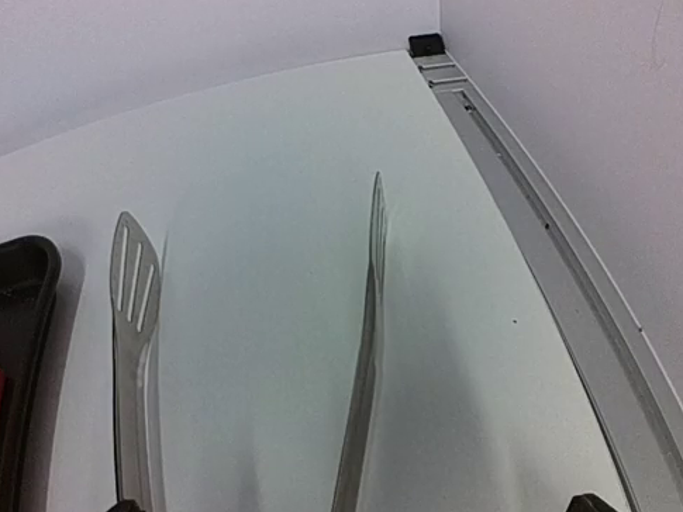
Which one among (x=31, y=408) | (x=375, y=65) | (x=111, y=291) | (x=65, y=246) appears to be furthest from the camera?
(x=375, y=65)

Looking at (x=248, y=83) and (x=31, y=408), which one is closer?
(x=31, y=408)

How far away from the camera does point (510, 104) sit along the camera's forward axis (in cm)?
30.5

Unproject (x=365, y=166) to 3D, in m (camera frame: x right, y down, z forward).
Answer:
(0.014, -0.052, 0.278)

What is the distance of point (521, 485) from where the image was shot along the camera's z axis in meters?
0.147

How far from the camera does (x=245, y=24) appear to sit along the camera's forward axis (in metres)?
0.374

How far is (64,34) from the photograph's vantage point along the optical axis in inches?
13.47

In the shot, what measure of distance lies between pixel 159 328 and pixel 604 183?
227mm

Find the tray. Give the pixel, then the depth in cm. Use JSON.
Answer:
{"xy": [7, 300], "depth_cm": 24.6}

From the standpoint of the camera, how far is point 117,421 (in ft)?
0.609

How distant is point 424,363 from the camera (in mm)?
187

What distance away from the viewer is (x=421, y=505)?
148 millimetres

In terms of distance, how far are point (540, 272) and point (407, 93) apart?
0.169m

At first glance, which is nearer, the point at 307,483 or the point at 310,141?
the point at 307,483

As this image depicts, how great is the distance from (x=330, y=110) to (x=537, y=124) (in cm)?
14.0

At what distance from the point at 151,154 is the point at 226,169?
7.3cm

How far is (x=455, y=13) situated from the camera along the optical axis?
1.181ft

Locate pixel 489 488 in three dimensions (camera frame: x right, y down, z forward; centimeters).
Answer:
(5.1, 8.0, 14.9)
